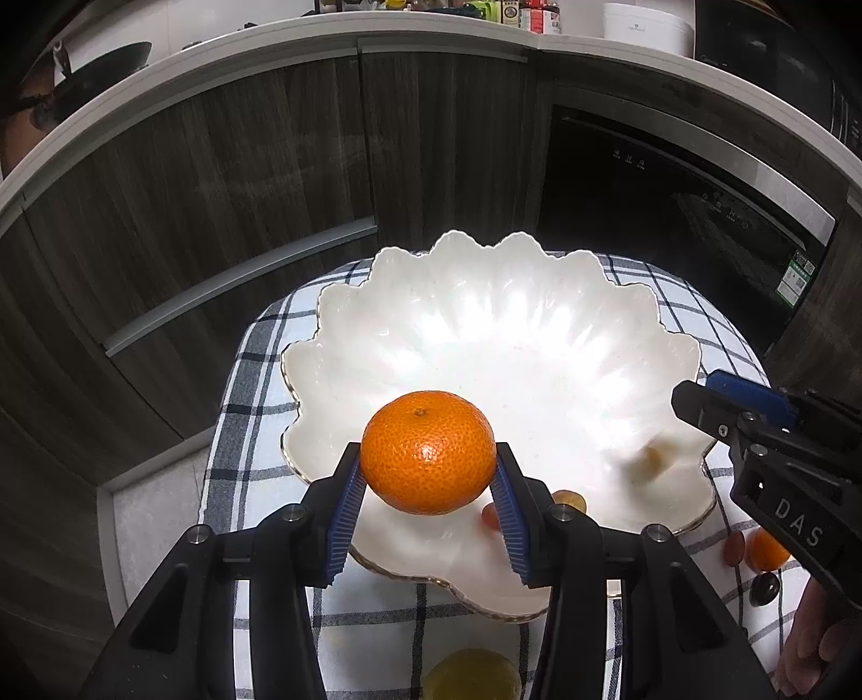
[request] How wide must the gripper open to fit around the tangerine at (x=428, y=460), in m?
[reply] Roughly 0.044 m.
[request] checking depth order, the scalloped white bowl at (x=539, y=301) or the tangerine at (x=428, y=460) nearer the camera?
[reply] The tangerine.
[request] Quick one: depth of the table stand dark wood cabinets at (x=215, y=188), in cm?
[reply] Roughly 37.1 cm.
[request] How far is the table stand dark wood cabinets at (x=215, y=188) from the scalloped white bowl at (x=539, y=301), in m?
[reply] Roughly 0.478 m.
